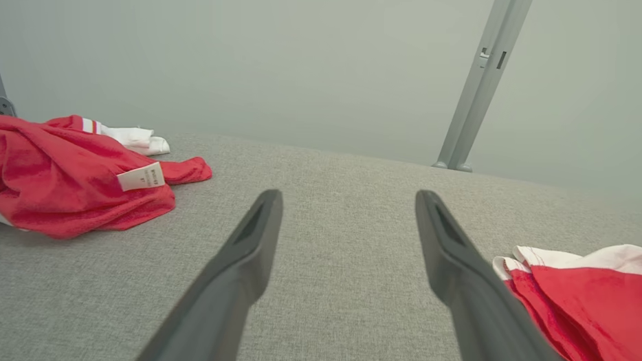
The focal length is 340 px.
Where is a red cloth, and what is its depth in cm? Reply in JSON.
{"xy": [43, 168], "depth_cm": 23.0}
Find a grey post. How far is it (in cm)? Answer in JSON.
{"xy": [504, 15], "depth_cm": 64.1}
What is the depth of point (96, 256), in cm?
23.6
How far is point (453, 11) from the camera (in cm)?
63.1
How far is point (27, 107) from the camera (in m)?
0.71
